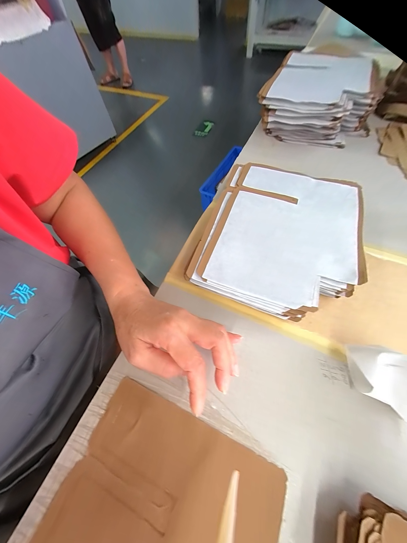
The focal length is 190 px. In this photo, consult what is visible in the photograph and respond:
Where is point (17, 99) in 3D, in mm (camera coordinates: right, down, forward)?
(-174, -161, 180)

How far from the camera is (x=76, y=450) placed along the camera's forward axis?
19.9 cm

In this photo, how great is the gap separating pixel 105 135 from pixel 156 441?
2.055 metres

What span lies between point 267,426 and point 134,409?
0.144 meters

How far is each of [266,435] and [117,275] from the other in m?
0.242

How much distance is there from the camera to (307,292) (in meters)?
0.230

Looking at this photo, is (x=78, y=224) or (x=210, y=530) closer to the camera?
(x=210, y=530)

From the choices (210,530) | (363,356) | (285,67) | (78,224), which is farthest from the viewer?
(285,67)

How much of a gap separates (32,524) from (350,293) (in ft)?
1.309

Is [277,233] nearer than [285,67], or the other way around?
[277,233]

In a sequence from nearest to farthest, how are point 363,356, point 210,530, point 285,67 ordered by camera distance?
point 210,530, point 363,356, point 285,67

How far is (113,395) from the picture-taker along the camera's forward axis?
0.720 ft

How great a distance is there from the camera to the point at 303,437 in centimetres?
19.8

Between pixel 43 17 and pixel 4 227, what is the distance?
1681mm

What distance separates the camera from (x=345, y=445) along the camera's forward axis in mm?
192

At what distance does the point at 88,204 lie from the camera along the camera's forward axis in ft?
0.934

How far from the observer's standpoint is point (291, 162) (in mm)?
436

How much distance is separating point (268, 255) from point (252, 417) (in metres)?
0.188

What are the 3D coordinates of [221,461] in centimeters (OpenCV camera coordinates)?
(1.8, 18.7, 18.9)

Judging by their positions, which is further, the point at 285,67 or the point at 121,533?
the point at 285,67

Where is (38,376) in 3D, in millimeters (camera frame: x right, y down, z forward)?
(-189, 121, 221)

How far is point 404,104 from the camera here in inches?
16.31

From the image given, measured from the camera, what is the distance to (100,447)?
0.655ft
